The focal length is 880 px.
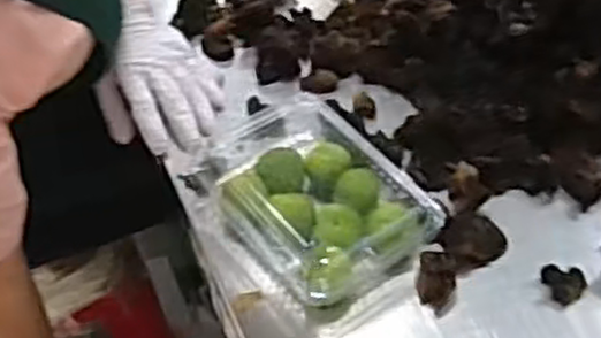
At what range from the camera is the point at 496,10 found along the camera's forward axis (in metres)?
0.762

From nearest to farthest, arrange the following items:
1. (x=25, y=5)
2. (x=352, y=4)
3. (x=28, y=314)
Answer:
(x=25, y=5)
(x=28, y=314)
(x=352, y=4)

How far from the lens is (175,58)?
0.791 metres

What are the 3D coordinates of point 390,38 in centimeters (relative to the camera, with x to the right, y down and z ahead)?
(8.3, -12.0, 80.7)

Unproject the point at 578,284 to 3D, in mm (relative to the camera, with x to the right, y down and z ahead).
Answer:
(208, 87, 657)

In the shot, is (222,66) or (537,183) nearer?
(537,183)

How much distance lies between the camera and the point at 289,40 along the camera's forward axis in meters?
0.815

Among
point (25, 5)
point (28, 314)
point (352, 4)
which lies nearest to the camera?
point (25, 5)

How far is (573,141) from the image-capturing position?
2.447 ft

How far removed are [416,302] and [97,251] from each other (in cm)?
48.4

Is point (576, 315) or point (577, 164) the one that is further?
point (577, 164)

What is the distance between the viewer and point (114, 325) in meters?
1.198

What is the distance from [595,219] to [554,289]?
89 mm

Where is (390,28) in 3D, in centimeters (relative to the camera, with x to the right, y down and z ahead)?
(8.4, -13.1, 81.0)

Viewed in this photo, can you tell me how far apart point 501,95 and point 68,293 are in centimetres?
54.5

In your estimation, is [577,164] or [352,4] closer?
[577,164]

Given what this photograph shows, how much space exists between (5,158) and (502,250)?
0.386 metres

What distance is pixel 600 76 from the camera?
74.3 cm

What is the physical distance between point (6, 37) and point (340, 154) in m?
0.262

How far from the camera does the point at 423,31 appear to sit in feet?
2.621

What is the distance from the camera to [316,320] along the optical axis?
2.121 ft

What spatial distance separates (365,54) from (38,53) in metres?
0.303

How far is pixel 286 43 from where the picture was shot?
0.814 meters
